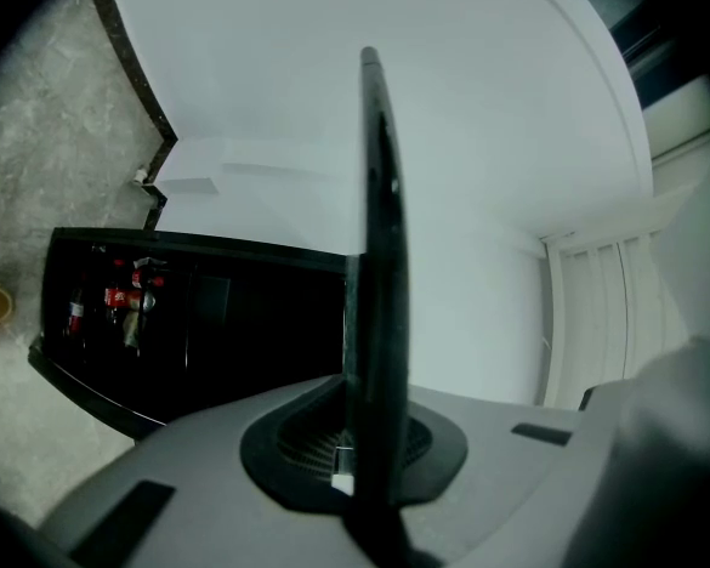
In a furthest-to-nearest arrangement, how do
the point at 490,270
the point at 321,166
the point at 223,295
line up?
the point at 490,270, the point at 321,166, the point at 223,295

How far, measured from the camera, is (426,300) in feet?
2.704

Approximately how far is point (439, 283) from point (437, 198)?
437 mm

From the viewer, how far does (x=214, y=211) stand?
2.010ft

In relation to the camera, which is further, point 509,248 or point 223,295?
point 509,248

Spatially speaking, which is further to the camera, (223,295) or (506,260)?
(506,260)

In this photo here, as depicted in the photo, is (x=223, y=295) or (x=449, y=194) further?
(x=449, y=194)

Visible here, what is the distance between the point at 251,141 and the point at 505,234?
1.561 meters

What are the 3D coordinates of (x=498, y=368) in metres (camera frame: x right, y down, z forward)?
(0.922, 0.533, 0.946)

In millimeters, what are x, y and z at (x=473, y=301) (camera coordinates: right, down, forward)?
(656, 94, 915)

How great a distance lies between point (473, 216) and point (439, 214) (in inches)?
10.95

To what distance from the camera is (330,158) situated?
0.705m

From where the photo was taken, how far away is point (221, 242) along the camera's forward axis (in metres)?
0.273

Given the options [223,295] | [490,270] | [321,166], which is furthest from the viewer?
[490,270]

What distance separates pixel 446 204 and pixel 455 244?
21.7 cm

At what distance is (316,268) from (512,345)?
140.1 centimetres

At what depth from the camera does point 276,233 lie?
2.196 ft

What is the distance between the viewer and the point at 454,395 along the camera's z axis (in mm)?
833

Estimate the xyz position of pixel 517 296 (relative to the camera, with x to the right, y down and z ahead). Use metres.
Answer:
(1.135, 0.082, 1.046)

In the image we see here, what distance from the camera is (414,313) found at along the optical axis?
802 mm

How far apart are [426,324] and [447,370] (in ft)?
0.963

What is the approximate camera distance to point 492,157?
59.9 cm

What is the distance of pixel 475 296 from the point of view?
92.0 centimetres
